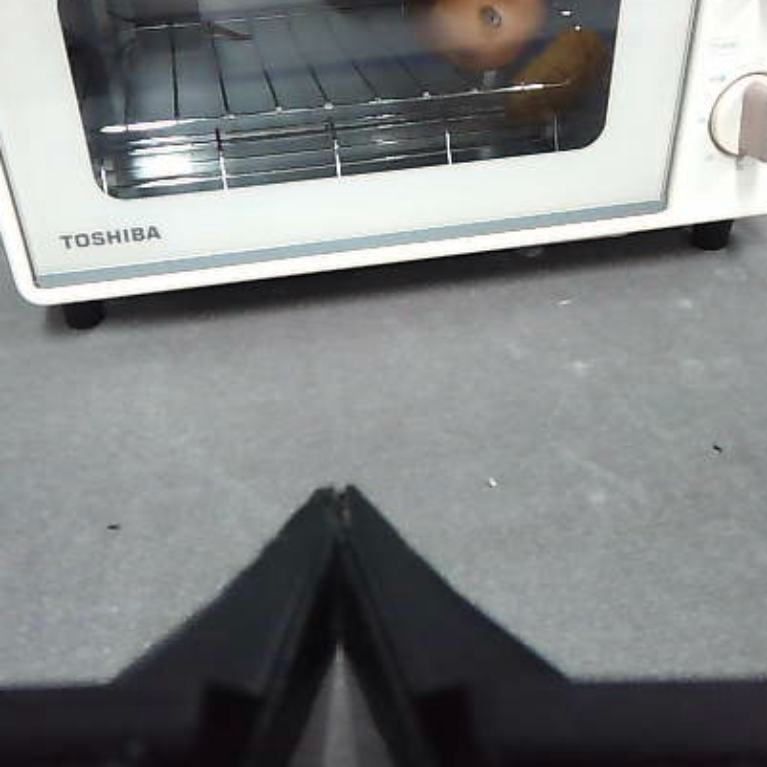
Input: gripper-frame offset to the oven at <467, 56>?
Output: 0.052 meters to the right, 0.055 meters up, 0.266 meters forward
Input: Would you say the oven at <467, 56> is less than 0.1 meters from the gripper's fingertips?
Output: No
